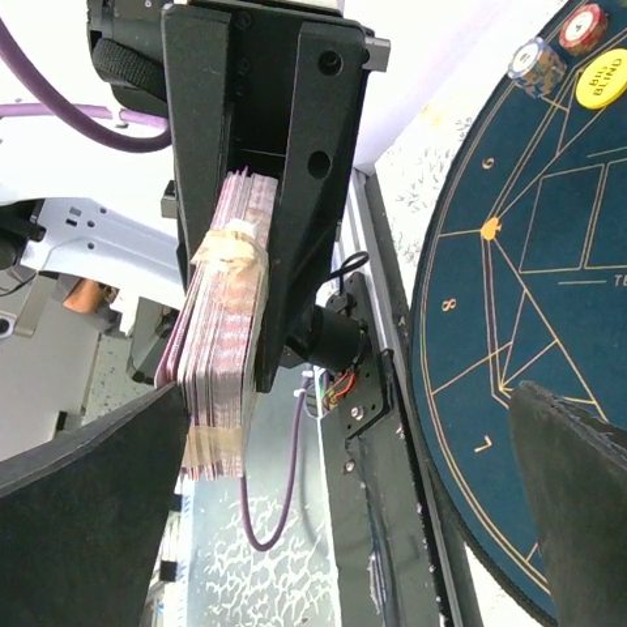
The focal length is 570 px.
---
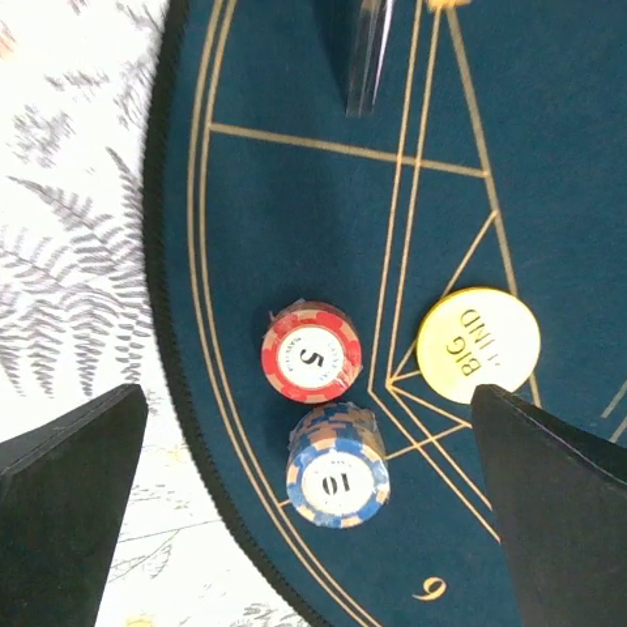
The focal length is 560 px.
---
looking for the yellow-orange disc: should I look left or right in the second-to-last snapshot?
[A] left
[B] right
[B] right
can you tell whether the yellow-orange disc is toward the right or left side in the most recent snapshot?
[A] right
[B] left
[A] right
